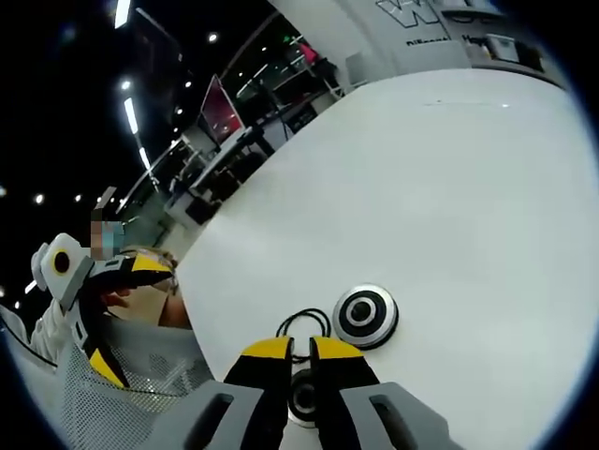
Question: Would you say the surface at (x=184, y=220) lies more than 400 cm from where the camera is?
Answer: No

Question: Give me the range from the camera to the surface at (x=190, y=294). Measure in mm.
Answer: 300 mm from the camera.

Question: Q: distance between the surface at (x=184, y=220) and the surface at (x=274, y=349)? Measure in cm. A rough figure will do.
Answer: Best guess: 364 cm.

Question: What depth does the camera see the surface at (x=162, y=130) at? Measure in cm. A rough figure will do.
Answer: The depth is 298 cm.

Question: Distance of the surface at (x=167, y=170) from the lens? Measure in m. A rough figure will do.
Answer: The depth is 3.37 m.

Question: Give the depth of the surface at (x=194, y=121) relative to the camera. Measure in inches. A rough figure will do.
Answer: I'd say 130 in.

